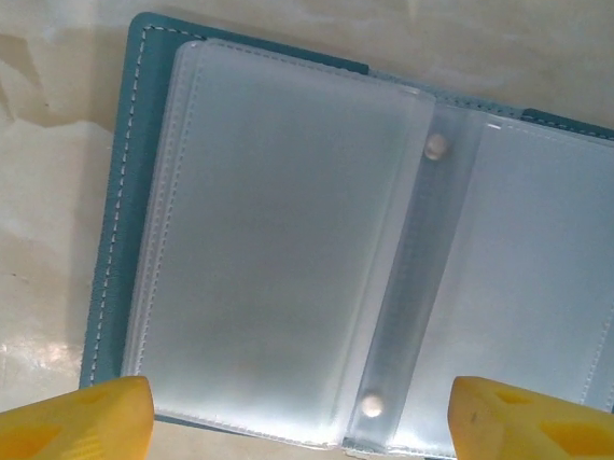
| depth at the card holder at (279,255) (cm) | 10.7 |
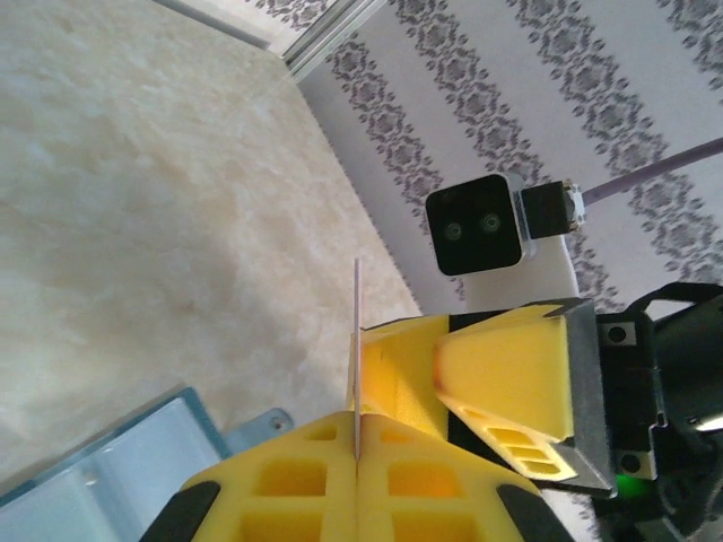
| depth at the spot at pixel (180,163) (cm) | 39.5 |
